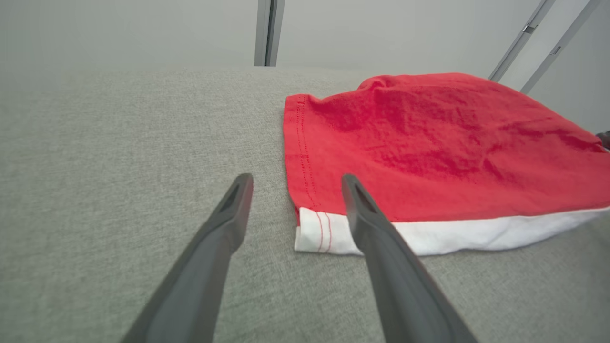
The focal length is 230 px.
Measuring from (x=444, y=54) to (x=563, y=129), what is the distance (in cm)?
80.0

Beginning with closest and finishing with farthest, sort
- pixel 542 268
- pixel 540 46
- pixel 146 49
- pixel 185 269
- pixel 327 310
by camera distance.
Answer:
pixel 185 269, pixel 327 310, pixel 542 268, pixel 146 49, pixel 540 46

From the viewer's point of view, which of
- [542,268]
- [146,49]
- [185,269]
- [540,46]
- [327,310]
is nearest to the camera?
[185,269]

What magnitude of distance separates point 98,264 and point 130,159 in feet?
0.227

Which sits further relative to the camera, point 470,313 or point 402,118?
point 402,118

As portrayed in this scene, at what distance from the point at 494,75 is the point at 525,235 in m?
1.181

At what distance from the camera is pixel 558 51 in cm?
84.9

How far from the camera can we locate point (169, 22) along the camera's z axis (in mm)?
471

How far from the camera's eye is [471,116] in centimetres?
19.0

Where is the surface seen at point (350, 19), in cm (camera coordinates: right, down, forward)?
(12.6, -39.4, 62.5)

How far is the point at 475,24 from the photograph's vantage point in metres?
0.782

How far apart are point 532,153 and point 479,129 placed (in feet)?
0.164

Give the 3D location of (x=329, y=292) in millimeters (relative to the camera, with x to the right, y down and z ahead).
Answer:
(13, 64, 116)

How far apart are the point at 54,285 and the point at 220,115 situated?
0.487 feet

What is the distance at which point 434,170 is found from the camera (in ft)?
0.613

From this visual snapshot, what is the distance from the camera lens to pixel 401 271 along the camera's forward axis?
0.062 m

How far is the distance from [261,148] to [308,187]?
2.01 inches

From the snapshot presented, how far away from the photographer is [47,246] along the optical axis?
10.4 cm

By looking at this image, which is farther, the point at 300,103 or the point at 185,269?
the point at 300,103

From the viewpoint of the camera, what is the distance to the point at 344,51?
2.243 feet

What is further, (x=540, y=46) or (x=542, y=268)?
(x=540, y=46)

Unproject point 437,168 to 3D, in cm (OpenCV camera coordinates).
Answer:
(10.7, 0.3, 18.7)

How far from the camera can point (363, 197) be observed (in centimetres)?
8.7
